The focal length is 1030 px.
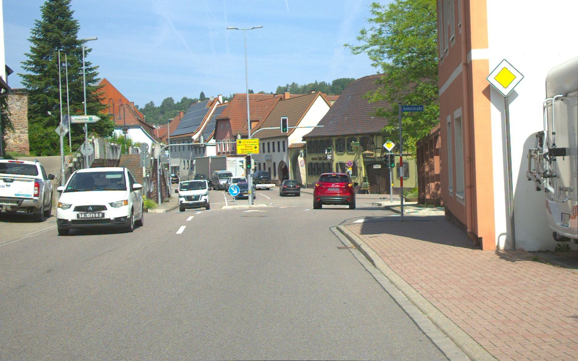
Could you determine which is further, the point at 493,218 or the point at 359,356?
the point at 493,218

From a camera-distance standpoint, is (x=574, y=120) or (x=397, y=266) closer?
(x=574, y=120)

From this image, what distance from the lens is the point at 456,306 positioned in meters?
10.9

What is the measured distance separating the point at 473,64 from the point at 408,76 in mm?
24063

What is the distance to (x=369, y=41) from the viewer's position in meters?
42.5

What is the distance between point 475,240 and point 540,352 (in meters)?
10.6

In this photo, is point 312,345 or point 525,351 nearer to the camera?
point 525,351

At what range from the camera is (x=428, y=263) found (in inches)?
604

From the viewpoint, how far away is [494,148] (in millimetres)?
15805

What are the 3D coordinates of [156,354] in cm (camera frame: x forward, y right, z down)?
(832, -105, 143)

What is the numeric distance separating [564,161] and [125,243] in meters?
9.57

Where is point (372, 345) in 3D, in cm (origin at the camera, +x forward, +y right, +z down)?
(875, 72, 142)

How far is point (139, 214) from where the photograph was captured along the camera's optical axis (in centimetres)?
2366

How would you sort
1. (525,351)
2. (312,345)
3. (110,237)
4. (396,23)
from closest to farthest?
(525,351), (312,345), (110,237), (396,23)

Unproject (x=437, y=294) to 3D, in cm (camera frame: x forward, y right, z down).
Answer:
(1182, 172, 134)

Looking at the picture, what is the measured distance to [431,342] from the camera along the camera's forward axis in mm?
8888

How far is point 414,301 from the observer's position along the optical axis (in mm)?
11610

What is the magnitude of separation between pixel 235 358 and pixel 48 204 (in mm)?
22088

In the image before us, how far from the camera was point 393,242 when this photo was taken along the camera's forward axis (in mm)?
19224

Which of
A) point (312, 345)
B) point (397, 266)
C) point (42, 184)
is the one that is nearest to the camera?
point (312, 345)

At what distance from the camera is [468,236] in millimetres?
19366

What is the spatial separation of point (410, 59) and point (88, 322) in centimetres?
3100

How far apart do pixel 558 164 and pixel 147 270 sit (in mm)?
5938
